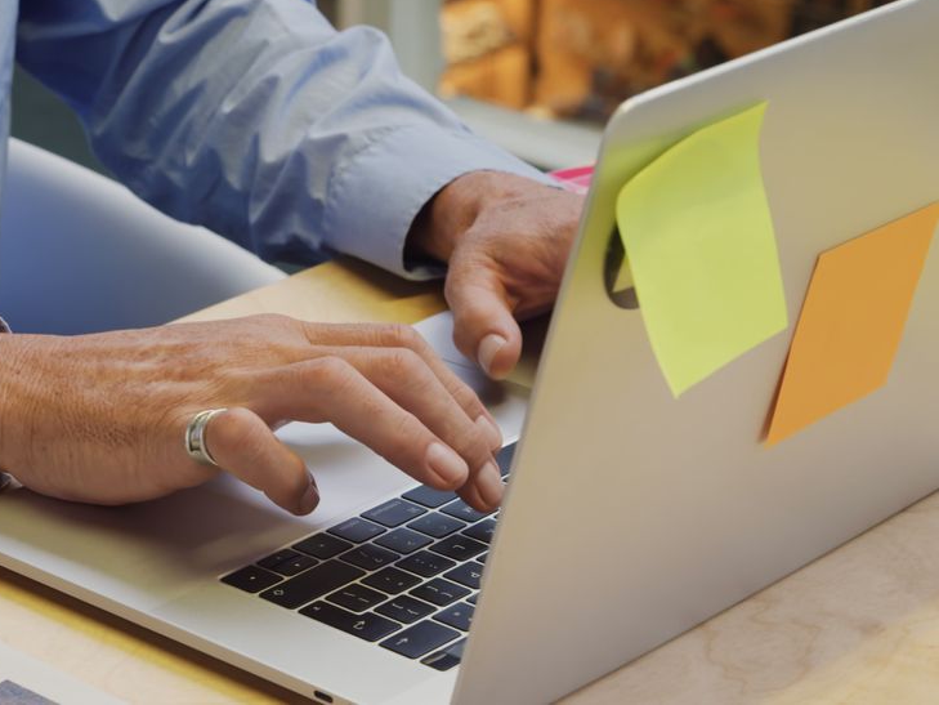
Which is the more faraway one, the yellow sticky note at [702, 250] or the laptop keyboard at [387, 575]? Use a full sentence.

From the camera's viewpoint, the farther of the yellow sticky note at [702, 250] and the laptop keyboard at [387, 575] is the laptop keyboard.

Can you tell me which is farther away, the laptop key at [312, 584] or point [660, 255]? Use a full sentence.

Comparing point [660, 255] and the laptop key at [312, 584], the more distant object is the laptop key at [312, 584].

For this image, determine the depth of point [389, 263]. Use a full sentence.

The camera is separated from point [389, 263] by 100.0 cm.

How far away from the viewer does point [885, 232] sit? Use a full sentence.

The distance from the camera to point [885, 232] comes out to 73.2 cm.

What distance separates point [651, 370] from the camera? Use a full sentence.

As far as I can tell, point [651, 370] is 67.2 cm from the camera.

